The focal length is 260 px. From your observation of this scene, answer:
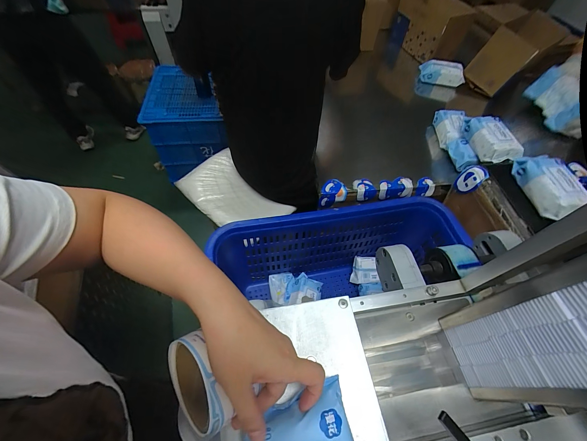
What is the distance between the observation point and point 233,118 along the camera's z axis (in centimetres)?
123.8

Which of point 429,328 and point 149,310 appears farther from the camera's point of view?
point 149,310

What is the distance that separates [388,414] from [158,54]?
2.115 m

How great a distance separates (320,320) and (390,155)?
1.221 meters

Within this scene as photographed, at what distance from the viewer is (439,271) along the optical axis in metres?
0.465

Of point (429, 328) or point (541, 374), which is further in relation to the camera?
point (429, 328)

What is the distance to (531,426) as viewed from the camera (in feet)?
0.943

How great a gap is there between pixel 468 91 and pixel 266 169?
1121 millimetres

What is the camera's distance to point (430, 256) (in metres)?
0.494

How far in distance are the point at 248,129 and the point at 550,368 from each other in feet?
4.380

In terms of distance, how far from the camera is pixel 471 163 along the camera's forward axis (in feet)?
2.541

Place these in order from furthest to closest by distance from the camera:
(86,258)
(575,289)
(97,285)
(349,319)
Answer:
(97,285)
(349,319)
(86,258)
(575,289)

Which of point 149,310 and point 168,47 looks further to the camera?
point 168,47

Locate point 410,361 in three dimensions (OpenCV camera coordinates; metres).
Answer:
(0.165, 0.199, 0.360)

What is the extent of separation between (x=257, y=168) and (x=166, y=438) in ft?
4.843

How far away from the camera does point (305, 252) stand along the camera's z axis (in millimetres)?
861

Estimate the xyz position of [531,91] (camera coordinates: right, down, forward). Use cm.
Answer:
(86.4, -46.8, 93.0)

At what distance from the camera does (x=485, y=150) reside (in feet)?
2.436

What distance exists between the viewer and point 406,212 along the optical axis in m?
0.788

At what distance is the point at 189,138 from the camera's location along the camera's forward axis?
52.49 inches

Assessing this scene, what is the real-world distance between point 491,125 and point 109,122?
6.753 feet

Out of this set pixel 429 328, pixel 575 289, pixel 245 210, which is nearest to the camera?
pixel 575 289

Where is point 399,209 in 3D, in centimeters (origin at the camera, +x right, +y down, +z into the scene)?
(32.0, -3.3, 77.1)
